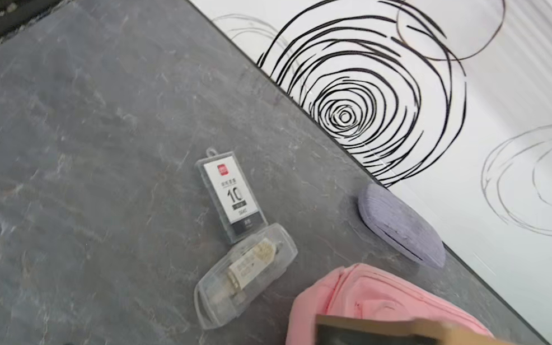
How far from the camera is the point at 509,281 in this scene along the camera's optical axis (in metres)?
0.77

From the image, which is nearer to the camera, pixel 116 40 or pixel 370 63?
pixel 116 40

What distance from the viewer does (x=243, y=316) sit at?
37.0cm

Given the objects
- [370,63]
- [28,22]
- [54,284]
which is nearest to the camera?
[54,284]

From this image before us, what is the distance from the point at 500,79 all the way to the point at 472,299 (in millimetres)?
323

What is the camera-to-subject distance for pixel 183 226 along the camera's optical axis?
362mm

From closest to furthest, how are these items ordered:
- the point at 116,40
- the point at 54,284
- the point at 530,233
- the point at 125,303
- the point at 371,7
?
the point at 54,284
the point at 125,303
the point at 116,40
the point at 371,7
the point at 530,233

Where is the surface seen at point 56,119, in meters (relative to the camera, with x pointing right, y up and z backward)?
(-0.202, 0.045, -0.313)

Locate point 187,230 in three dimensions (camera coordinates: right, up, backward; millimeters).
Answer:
(-88, -53, -363)

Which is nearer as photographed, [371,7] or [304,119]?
[371,7]

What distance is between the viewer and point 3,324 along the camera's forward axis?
231mm

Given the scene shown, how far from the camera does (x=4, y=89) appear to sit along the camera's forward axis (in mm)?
290

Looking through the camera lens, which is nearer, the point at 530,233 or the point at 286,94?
the point at 286,94

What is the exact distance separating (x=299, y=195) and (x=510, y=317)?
0.47m

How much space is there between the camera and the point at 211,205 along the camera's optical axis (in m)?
0.40

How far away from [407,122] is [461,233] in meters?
0.23

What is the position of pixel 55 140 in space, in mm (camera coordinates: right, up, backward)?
(-198, 26, -305)

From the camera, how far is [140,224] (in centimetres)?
33.1

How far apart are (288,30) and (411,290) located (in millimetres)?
362

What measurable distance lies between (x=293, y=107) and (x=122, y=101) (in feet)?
0.92

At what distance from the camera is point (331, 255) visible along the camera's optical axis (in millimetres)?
493

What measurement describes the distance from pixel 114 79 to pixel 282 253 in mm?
253

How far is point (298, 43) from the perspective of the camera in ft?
1.90
